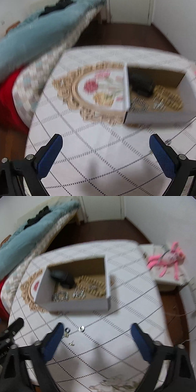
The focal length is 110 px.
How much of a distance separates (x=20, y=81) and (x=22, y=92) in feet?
0.140

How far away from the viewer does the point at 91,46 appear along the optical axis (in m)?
1.242

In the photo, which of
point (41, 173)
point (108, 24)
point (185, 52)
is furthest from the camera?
point (108, 24)

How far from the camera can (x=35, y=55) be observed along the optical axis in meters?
0.374

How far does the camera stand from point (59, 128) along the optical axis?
0.789 feet

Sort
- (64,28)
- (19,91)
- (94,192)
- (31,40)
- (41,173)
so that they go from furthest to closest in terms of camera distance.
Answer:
1. (64,28)
2. (31,40)
3. (19,91)
4. (94,192)
5. (41,173)

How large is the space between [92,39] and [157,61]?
4.202 ft

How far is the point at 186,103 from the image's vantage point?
20.7cm

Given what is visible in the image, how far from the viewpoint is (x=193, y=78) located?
276mm

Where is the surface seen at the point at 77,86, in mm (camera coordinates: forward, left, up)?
(305, 61, 33)

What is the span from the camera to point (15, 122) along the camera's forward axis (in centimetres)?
37.5

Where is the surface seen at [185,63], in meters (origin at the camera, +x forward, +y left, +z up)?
(0.325, -0.380, 0.162)

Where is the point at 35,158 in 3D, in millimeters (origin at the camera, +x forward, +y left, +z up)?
(63, 52, -47)

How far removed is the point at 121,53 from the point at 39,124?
1.204 ft

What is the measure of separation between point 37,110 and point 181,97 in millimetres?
419

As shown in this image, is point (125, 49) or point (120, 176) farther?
point (125, 49)

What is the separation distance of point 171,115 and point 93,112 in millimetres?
177

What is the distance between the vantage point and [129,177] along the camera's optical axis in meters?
0.163

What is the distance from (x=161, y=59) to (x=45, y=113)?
44.1 cm

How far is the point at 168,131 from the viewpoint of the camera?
0.659ft

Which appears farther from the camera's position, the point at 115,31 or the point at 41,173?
the point at 115,31

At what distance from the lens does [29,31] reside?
0.318 m
